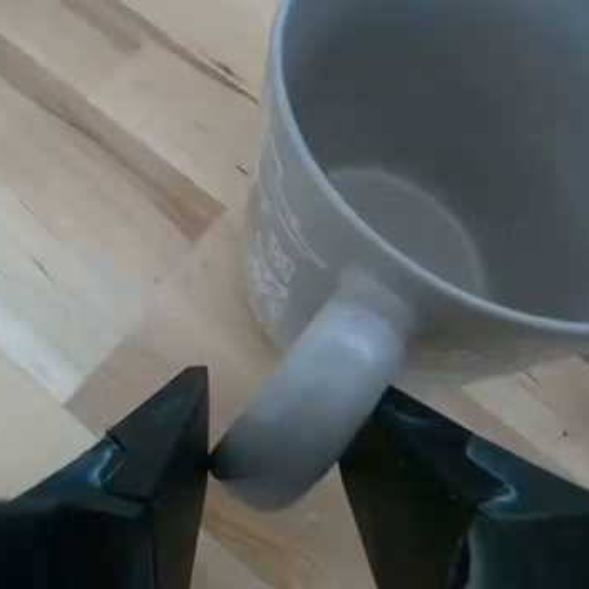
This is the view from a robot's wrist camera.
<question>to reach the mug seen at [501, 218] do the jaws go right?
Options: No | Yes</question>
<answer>Yes</answer>
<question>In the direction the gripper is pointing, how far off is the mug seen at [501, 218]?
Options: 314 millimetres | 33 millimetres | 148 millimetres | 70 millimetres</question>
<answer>70 millimetres</answer>
